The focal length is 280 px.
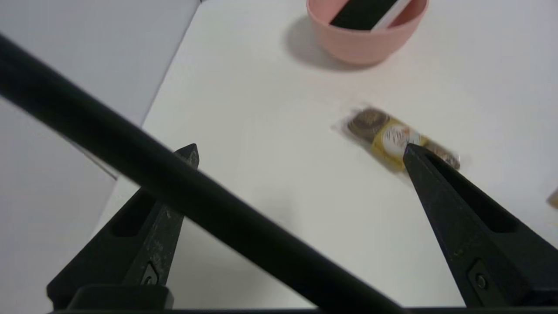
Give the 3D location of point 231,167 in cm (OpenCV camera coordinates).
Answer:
(-5.3, 1.0, 32.1)

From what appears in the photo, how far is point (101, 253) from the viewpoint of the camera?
6.8 centimetres

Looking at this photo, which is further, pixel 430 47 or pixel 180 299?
pixel 430 47

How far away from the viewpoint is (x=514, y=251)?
70 millimetres

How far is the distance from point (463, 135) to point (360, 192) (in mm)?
137

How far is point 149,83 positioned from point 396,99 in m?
0.332

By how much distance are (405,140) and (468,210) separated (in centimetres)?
20.8

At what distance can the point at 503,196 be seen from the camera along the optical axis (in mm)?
266

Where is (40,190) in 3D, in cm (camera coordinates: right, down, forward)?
(-21.4, 2.9, 25.0)

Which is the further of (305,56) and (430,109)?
(305,56)

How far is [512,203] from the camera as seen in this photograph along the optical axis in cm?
26.0

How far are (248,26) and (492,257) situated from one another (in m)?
0.479

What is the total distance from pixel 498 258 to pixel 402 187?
0.224m

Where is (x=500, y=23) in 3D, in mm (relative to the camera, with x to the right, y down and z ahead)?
(320, -195, 401)

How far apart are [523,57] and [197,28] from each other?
485mm

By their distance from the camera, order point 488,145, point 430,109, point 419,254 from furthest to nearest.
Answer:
1. point 430,109
2. point 488,145
3. point 419,254

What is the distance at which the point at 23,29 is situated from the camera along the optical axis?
23.1 cm

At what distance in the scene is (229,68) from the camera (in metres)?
0.418

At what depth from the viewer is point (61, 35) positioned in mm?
261

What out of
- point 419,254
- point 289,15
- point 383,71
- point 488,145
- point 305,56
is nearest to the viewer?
point 419,254

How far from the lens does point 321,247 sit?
261 millimetres

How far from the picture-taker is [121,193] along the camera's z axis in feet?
1.060
